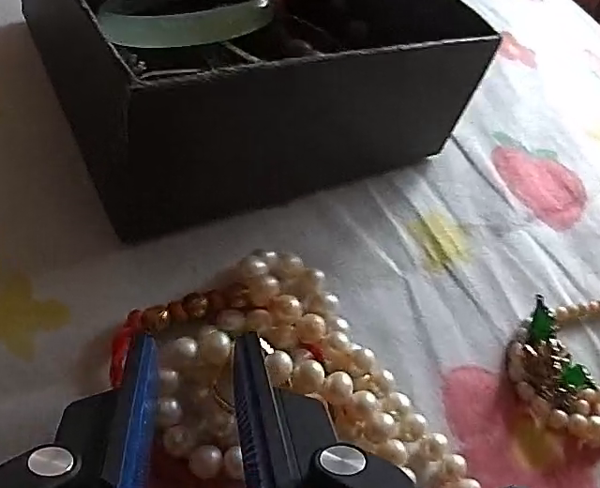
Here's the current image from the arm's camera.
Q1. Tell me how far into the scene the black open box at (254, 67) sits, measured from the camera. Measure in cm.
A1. It's 12.4 centimetres away.

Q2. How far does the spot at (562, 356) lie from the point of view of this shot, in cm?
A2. The spot at (562, 356) sits about 16.7 centimetres away.

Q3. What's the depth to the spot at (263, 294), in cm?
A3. The camera is 14.7 centimetres from the spot at (263, 294).

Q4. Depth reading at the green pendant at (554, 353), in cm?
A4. Maybe 16.7 centimetres.

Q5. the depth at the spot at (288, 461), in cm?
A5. Its depth is about 8.4 centimetres.

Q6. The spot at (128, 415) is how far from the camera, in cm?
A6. About 8.9 centimetres.

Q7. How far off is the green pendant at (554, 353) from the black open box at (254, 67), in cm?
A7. They're about 12.4 centimetres apart.

